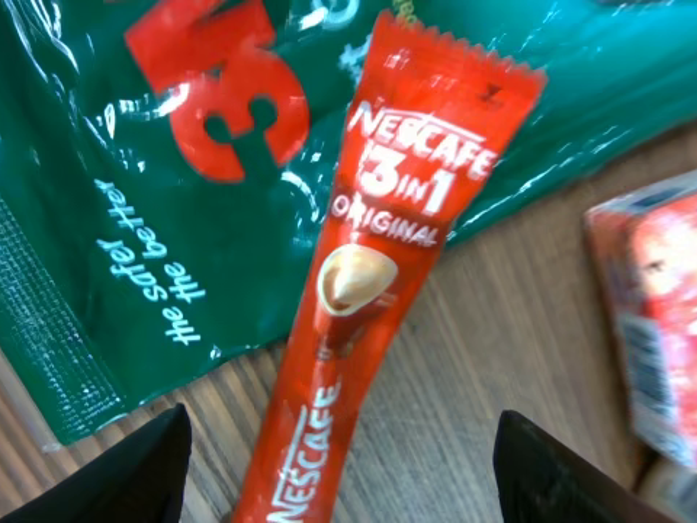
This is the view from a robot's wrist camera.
How far is the surface at (x=140, y=350) located from the surface at (x=638, y=273)?
4.7 in
How far is the surface at (x=622, y=313) located from the surface at (x=148, y=196)?
4.9 in
How far is the surface at (x=571, y=151) located from the surface at (x=620, y=243)?
1.1 in
Does the surface at (x=622, y=313) appear deeper in the image than the surface at (x=7, y=58)? Write 1 for yes and 0 for no.
1
What depth does the camera see the surface at (x=638, y=273) at?
4.5 in
I want to know how far the surface at (x=140, y=350) is from the camera.
4.2 in
